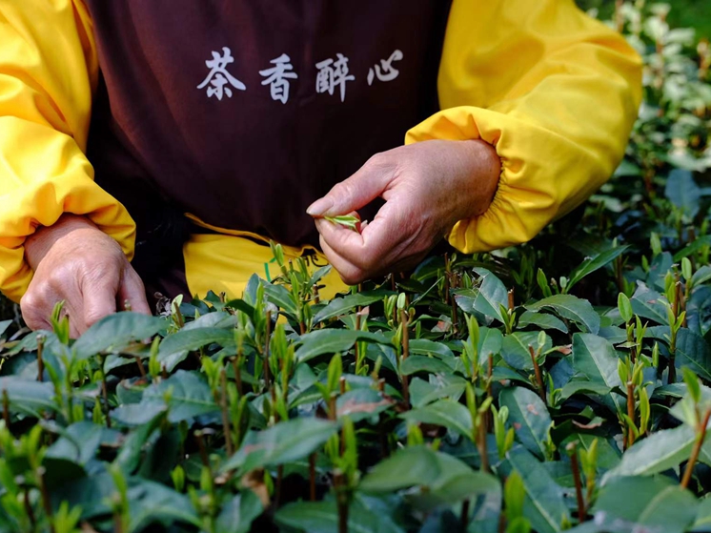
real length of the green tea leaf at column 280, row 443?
I'd guess 3.3 inches.
